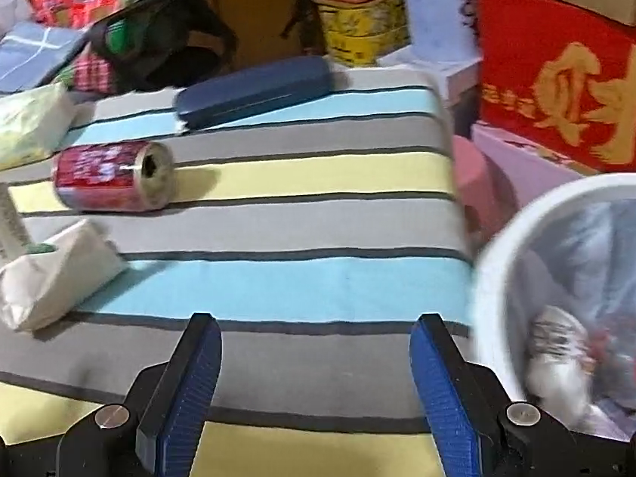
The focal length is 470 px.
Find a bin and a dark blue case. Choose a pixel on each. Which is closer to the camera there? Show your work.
Bin: at (605, 243), depth ≈ 27.3 cm
Dark blue case: at (256, 90), depth ≈ 39.8 cm
Depths: 27.3 < 39.8
Closer to the camera: bin
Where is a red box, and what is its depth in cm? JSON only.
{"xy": [571, 79], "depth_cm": 73.7}
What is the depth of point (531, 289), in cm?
25.9
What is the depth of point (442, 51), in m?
0.95
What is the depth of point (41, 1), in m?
0.84
